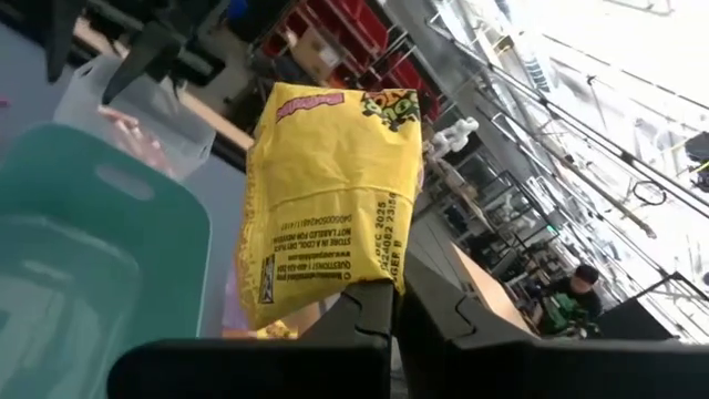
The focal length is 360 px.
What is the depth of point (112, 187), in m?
0.387
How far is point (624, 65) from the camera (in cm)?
347.5
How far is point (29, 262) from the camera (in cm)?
34.8
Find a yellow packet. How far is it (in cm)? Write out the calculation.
Pixel: (329, 200)
Opposite edges: (325, 298), (336, 88)
Size in pixels = √((336 - 325)² + (298 - 88)²) = 210 px
Physical size ≈ 5.9 cm
Depth = focal length × physical size / size in pixels = 360 × 5.9 / 210 = 10.1 cm
